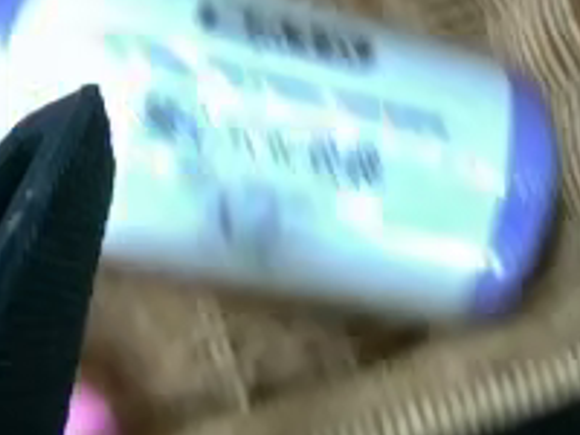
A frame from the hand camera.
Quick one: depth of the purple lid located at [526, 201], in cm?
The depth of the purple lid located at [526, 201] is 18.6 centimetres.

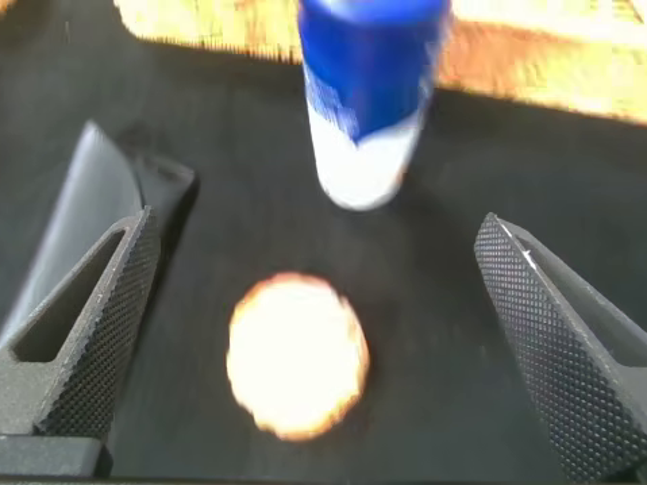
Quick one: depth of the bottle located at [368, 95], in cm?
The depth of the bottle located at [368, 95] is 13.8 centimetres.

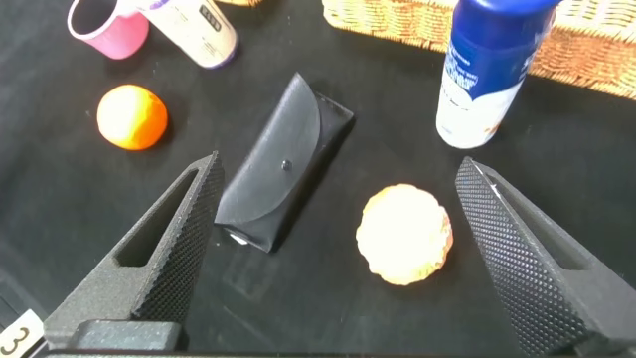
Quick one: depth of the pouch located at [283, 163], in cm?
The depth of the pouch located at [283, 163] is 30.6 centimetres.

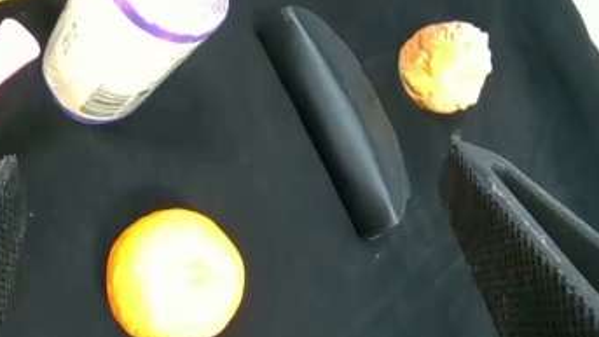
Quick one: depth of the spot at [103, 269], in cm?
The depth of the spot at [103, 269] is 29.7 centimetres.

